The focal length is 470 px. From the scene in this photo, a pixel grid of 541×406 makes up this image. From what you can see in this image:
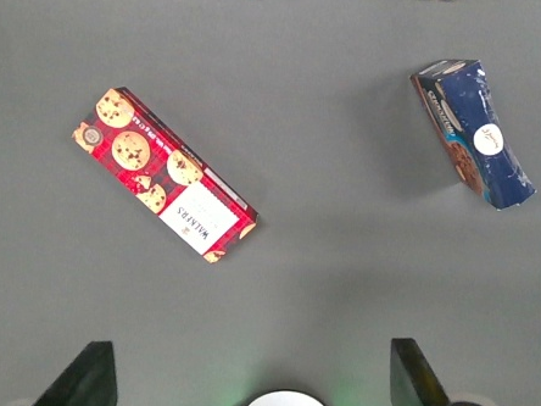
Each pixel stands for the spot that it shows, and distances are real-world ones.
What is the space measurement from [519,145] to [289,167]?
277 mm

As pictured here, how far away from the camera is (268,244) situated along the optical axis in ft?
2.016

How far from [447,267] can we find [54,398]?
56.8 cm

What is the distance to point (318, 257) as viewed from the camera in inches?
24.25

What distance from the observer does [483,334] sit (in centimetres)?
63.7

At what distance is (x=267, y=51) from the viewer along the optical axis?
53.1cm

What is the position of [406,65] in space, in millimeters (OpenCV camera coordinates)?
(154, -156, 527)

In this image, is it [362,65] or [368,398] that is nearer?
[362,65]

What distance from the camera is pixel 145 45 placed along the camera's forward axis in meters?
0.535

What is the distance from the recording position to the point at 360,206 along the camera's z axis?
23.23 inches

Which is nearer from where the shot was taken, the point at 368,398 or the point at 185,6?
the point at 185,6

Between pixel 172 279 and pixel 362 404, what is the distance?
327 mm

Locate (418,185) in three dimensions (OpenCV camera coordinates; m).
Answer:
(0.182, -0.021, 0.576)

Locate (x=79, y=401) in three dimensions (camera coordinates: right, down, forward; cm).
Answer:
(-5.0, 5.2, 12.7)

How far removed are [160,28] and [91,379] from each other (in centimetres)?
47.0

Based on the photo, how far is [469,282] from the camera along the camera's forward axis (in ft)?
2.015

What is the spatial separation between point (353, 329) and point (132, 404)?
1.125ft

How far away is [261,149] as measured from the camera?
572mm

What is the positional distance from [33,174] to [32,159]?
21 millimetres

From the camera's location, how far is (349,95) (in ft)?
1.785
